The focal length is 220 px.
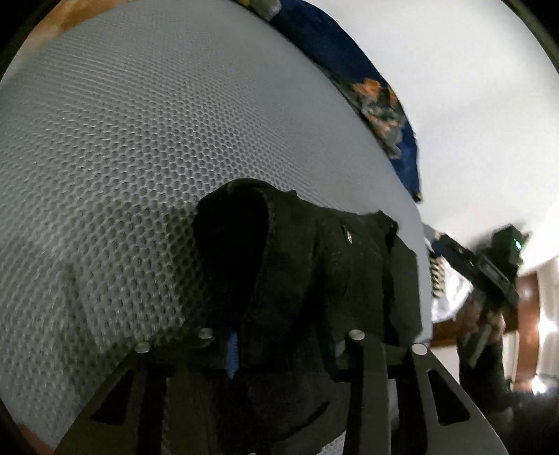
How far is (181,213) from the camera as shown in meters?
0.093

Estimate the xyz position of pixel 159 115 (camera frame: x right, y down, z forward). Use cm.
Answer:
(-6.6, -6.6, 9.0)

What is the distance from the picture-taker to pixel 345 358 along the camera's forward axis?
6.3 cm

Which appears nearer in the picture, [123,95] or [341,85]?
[123,95]

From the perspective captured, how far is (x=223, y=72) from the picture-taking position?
0.444 ft

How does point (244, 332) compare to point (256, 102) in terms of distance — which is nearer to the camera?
point (244, 332)

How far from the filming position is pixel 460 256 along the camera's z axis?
0.747 feet

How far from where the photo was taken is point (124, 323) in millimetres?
62

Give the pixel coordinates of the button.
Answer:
(348, 238)

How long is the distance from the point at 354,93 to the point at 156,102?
49.0 centimetres

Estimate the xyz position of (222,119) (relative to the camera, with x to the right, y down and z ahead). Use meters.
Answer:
(-0.039, -0.077, 0.124)

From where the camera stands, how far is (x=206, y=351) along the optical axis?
0.203 ft

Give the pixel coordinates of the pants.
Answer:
(314,265)

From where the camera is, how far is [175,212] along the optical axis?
0.091 meters

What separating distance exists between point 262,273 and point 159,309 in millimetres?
47

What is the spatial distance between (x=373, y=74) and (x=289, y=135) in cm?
40.9

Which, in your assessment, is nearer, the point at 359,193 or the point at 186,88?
the point at 186,88

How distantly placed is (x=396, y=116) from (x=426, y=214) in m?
0.789

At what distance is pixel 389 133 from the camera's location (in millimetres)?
500
